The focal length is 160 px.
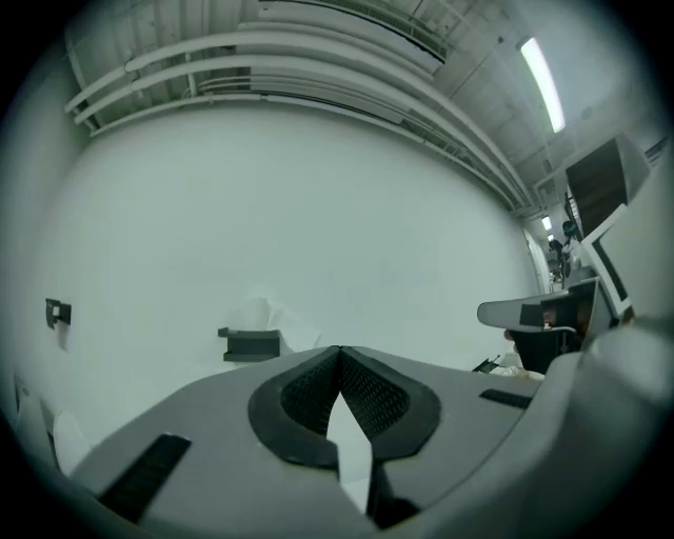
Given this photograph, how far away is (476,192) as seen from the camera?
1.44m

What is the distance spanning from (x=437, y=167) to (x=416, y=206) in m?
0.79

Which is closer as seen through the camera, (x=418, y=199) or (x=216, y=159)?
(x=216, y=159)

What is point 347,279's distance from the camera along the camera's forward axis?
632mm

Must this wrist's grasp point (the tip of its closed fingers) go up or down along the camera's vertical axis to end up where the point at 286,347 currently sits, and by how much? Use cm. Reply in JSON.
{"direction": "down", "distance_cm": 21.9}

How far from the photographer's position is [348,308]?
1.967 feet

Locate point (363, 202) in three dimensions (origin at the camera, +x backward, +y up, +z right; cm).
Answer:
(-77.8, 33.3, 13.3)

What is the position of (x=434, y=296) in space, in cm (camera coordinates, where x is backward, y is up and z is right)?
(-75.4, -15.2, 50.5)

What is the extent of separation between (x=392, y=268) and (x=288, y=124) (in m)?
1.10

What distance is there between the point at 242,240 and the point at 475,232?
167.1 centimetres

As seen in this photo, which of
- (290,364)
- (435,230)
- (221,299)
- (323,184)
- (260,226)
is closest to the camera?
(290,364)

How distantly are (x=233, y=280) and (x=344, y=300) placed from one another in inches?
16.37

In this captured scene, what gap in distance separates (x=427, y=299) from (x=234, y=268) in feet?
2.82

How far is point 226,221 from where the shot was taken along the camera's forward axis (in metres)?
0.54

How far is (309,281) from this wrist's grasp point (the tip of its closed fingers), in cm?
48.7

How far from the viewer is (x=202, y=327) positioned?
42.3 centimetres

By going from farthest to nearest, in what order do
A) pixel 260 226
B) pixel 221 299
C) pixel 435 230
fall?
pixel 435 230 > pixel 260 226 > pixel 221 299

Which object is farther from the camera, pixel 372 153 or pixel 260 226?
pixel 372 153

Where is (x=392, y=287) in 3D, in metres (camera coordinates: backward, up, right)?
(-0.687, -0.092, 0.243)

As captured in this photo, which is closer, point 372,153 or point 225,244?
point 225,244

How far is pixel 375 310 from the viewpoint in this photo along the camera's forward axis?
632 mm

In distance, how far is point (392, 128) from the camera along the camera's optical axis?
99.6 centimetres

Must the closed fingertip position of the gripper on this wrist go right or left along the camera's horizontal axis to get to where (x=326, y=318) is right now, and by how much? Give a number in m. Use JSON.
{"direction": "left", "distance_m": 0.048}

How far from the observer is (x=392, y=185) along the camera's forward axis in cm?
89.4

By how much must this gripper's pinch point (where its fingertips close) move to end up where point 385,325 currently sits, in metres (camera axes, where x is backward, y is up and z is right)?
(-0.516, -0.191, 0.192)

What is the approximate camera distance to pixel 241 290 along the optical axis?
0.50 meters

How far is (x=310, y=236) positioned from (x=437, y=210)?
3.062 ft
